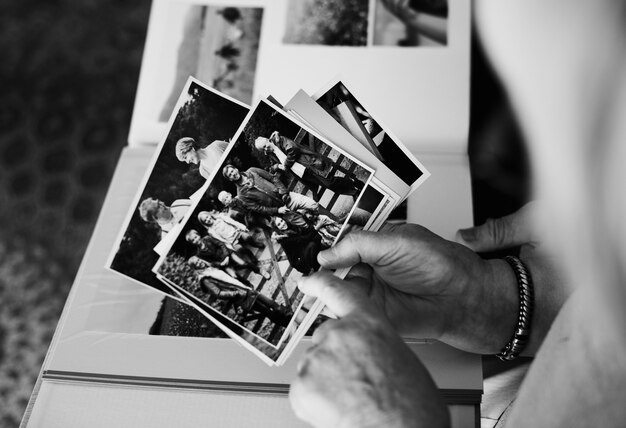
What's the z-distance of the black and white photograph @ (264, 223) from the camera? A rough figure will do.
roughly 63 cm

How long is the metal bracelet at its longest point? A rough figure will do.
roughly 7 cm

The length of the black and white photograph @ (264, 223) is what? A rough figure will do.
roughly 14 cm

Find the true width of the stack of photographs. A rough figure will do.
roughly 20 cm

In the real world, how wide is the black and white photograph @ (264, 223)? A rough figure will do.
roughly 9 cm

